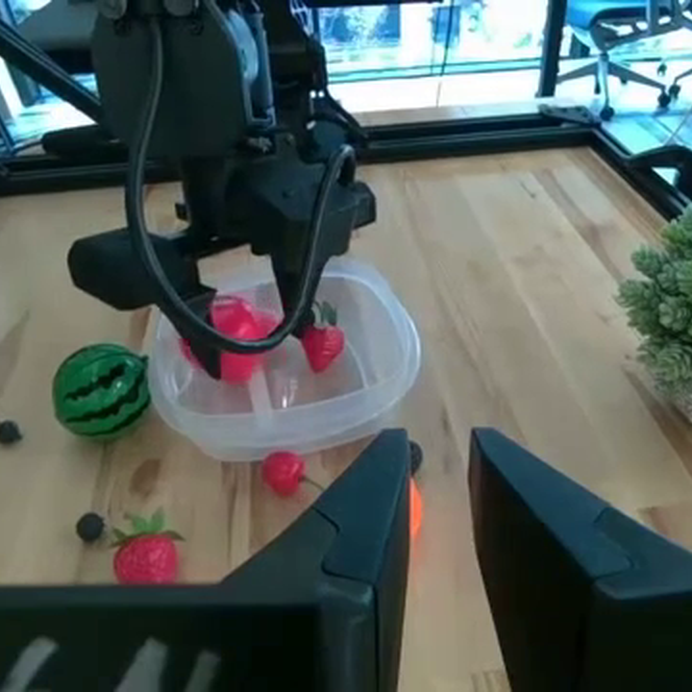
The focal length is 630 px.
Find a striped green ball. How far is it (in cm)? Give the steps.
Location: (98, 377)
Opposite edges: (100, 345), (100, 439)
Size in pixels = 439 − 345 = 94 px
True size ≈ 5.9 cm
Depth = focal length × true size ÷ size in pixels = 630 × 5.9 ÷ 94 = 39.5 cm
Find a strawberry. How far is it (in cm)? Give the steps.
Location: (147, 558)
Opposite edges: (118, 546), (175, 546)
Size in pixels = 175 − 118 = 57 px
True size ≈ 2.9 cm
Depth = focal length × true size ÷ size in pixels = 630 × 2.9 ÷ 57 = 32.1 cm
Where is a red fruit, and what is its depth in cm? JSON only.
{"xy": [241, 310], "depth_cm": 40.5}
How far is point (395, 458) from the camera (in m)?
0.092
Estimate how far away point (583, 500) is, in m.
0.076
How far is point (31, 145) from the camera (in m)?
0.768
